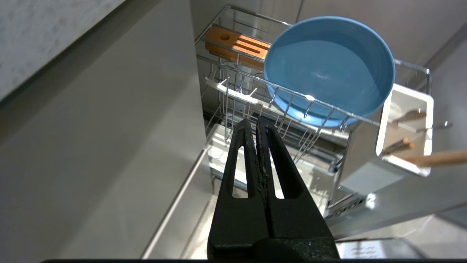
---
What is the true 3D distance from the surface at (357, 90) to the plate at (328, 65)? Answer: I'd say 0.066 metres.
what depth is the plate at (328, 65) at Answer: That's 0.404 metres.
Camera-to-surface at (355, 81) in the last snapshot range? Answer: 0.398 metres or so.
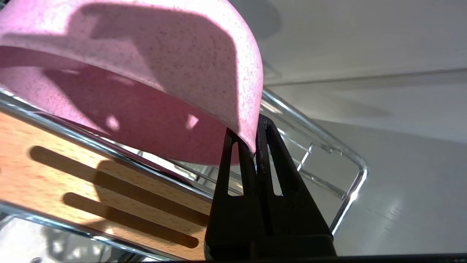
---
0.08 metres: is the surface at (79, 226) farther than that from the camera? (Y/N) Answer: Y.
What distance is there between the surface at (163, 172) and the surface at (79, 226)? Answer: That's roughly 0.053 metres.
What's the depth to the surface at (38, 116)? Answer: It's 0.112 metres away.
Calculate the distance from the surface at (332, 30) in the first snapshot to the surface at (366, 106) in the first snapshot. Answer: Estimated: 0.140 metres.
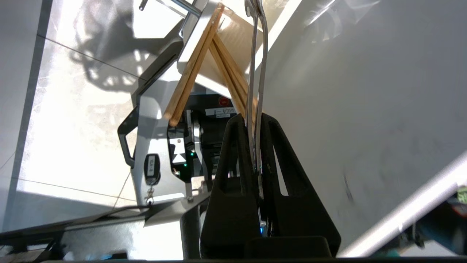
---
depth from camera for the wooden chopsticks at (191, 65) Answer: 0.238 metres or so.
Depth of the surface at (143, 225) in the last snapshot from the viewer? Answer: About 0.341 metres from the camera.
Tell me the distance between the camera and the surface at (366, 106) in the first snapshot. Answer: 0.398 metres from the camera.
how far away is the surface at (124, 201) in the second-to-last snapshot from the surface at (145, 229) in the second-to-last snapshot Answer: roughly 0.022 metres
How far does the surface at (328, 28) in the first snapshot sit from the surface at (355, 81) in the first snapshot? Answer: Around 0.106 metres, point to point.
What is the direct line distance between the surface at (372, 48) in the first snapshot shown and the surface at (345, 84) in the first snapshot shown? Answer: I get 0.075 metres.
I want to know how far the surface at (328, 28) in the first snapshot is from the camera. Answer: Maybe 0.352 metres.
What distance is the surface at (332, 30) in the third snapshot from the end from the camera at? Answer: Close to 0.354 metres.
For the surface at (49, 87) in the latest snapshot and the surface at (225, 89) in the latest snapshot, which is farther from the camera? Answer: I'd go with the surface at (49, 87) in the latest snapshot.
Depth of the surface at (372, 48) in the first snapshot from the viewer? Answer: 0.346 metres, roughly.
